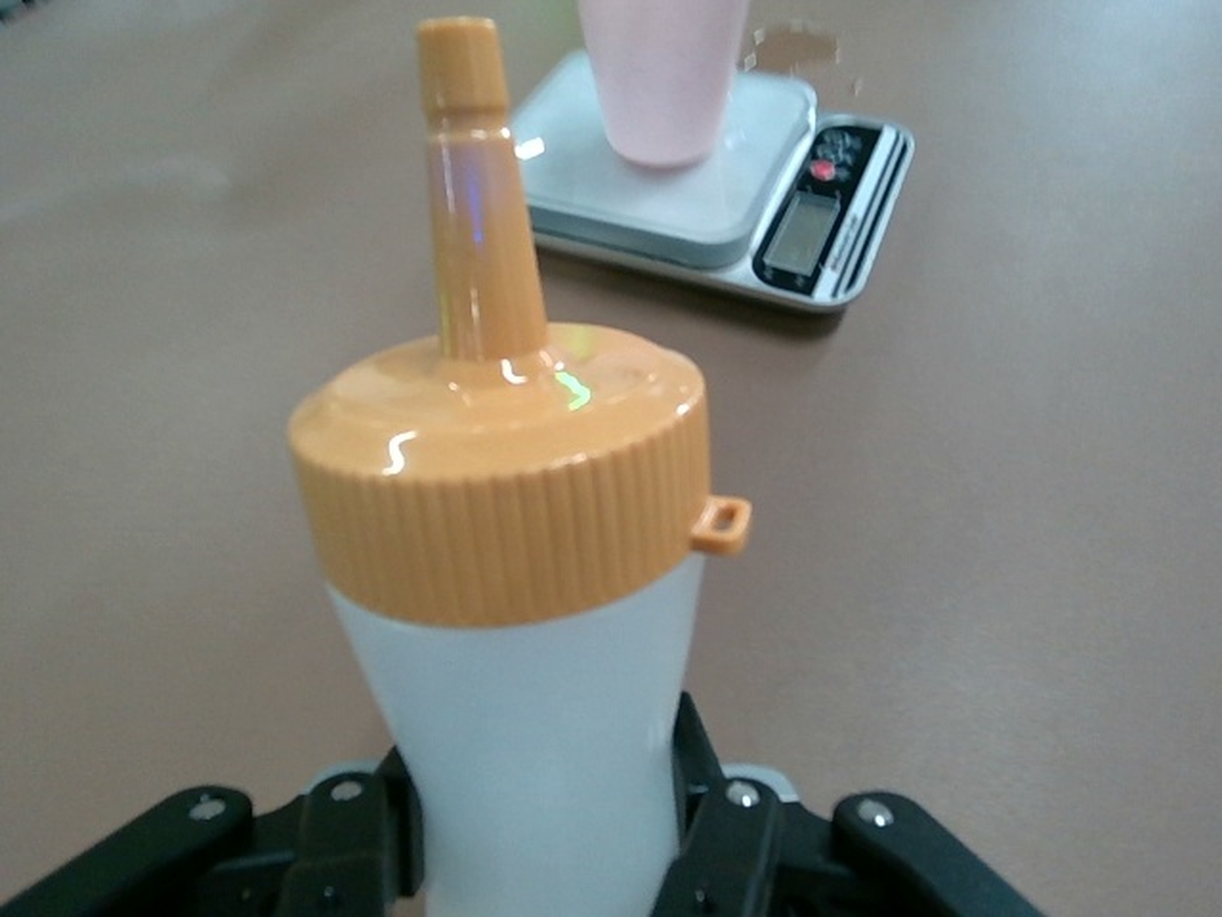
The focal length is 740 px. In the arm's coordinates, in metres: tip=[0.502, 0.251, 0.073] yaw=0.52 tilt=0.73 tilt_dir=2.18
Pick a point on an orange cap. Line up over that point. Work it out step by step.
Orange cap: at (503, 469)
Where the gripper would land: (567, 730)
Offset right in the picture ≈ 0.006 m, after correcting for the viewing angle (in raw pixels, the point is left of the landing spot)
Offset up in the picture ≈ 0.003 m
Picture right, in the arm's axes = (cos(yaw), sin(yaw)) = (cos(0.52), sin(0.52)) = (0.868, 0.497)
Picture up, in the arm's axes = (-sin(yaw), cos(yaw)) = (-0.497, 0.868)
Move = offset right * picture right + offset up * picture up = 0.006 * (0.868, 0.497) + 0.003 * (-0.497, 0.868) = (0.004, 0.006) m
Goal = tip + move = (0.502, 0.251) + (0.004, 0.006) = (0.506, 0.257) m
Distance to move = sqrt(0.004^2 + 0.006^2) = 0.007 m
Lined up to begin with (within 0.02 m)? 0.007 < 0.02, so yes
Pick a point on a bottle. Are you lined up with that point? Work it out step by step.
Bottle: at (516, 516)
Where the gripper would land: (567, 730)
Offset right in the picture ≈ 0.007 m, after correcting for the viewing angle (in raw pixels, the point is left of the landing spot)
Offset up in the picture ≈ 0.000 m
Picture right, in the arm's axes = (cos(yaw), sin(yaw)) = (cos(0.52), sin(0.52)) = (0.868, 0.497)
Picture up, in the arm's axes = (-sin(yaw), cos(yaw)) = (-0.497, 0.868)
Move = offset right * picture right + offset up * picture up = 0.007 * (0.868, 0.497) + 0.000 * (-0.497, 0.868) = (0.006, 0.003) m
Goal = tip + move = (0.502, 0.251) + (0.006, 0.003) = (0.508, 0.254) m
Distance to move = sqrt(0.006^2 + 0.003^2) = 0.007 m
Lined up (within 0.02 m)? 0.007 < 0.02, so yes
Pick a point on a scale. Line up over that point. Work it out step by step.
Scale: at (774, 220)
Where the gripper would land: (567, 730)
Offset right in the picture ≈ 0.087 m
Offset up in the picture ≈ 0.248 m
Picture right, in the arm's axes = (cos(yaw), sin(yaw)) = (cos(0.52), sin(0.52)) = (0.868, 0.497)
Picture up, in the arm's axes = (-sin(yaw), cos(yaw)) = (-0.497, 0.868)
Move = offset right * picture right + offset up * picture up = 0.087 * (0.868, 0.497) + 0.248 * (-0.497, 0.868) = (-0.048, 0.259) m
Goal = tip + move = (0.502, 0.251) + (-0.048, 0.259) = (0.454, 0.510) m
Distance to move = sqrt((-0.048)^2 + 0.259^2) = 0.263 m
Lined up to begin with (within 0.02 m)? 0.263 >= 0.02, so no
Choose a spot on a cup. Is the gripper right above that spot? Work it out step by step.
Cup: at (663, 56)
Where the gripper would land: (567, 730)
Offset right in the picture ≈ 0.037 m
Offset up in the picture ≈ 0.260 m
Picture right, in the arm's axes = (cos(yaw), sin(yaw)) = (cos(0.52), sin(0.52)) = (0.868, 0.497)
Picture up, in the arm's axes = (-sin(yaw), cos(yaw)) = (-0.497, 0.868)
Move = offset right * picture right + offset up * picture up = 0.037 * (0.868, 0.497) + 0.260 * (-0.497, 0.868) = (-0.097, 0.244) m
Goal = tip + move = (0.502, 0.251) + (-0.097, 0.244) = (0.405, 0.495) m
Distance to move = sqrt((-0.097)^2 + 0.244^2) = 0.263 m
Lined up (within 0.02 m)? 0.263 >= 0.02, so no
